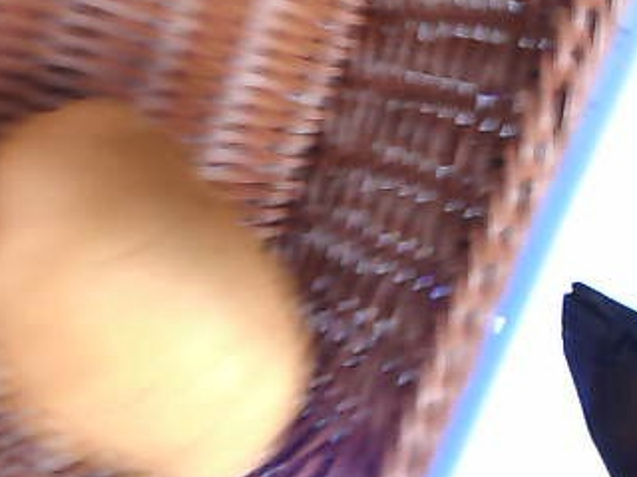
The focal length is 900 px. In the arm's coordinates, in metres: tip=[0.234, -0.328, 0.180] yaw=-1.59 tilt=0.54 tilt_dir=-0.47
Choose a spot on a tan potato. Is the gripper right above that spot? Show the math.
Tan potato: at (128, 293)
Where the gripper would land: (175, 293)
Error right in the picture ≈ -0.011 m
Error up in the picture ≈ 0.000 m
Picture right, in the arm's axes = (cos(yaw), sin(yaw)) = (cos(-1.59), sin(-1.59)) = (-0.019, -1.000)
Picture up, in the arm's axes = (-sin(yaw), cos(yaw)) = (1.000, -0.019)
Move = error right × picture right + error up × picture up = -0.011 × (-0.019, -1.000) + 0.000 × (1.000, -0.019) = (0.000, 0.011) m
Target = tip + move = (0.234, -0.328) + (0.000, 0.011) = (0.234, -0.317) m
Length of the move = √(0.000² + 0.011²) = 0.011 m
Lined up (within 0.02 m)? 0.011 < 0.02, so yes
